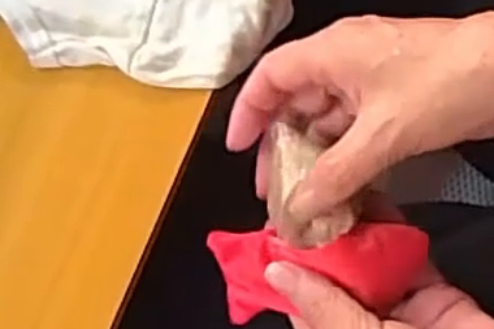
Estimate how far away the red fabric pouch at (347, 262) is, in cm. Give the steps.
Opposite edges: (222, 278), (430, 266)
Real size ≈ 9.3 cm
Size in the image = sqrt((430 - 222)^2 + (278 - 266)^2) = 208 px
Focal length ≈ 880 px
Distance from the camera = focal length * real size / size in the image = 880 * 9.3 / 208 = 39.3 cm
